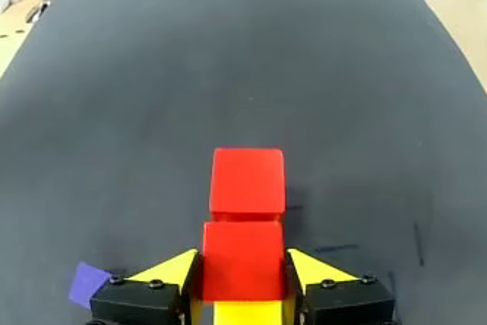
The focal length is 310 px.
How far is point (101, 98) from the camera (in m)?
0.31
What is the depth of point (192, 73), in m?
0.33
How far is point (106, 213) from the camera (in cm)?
23.6
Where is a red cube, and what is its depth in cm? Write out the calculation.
Position in the image: (249, 177)
Edge pixels: (211, 184), (284, 184)
Size in the image = 284 - 211 = 73 px
Real size: about 3.0 cm
Depth = focal length * real size / size in the image = 310 * 3.0 / 73 = 12.7 cm
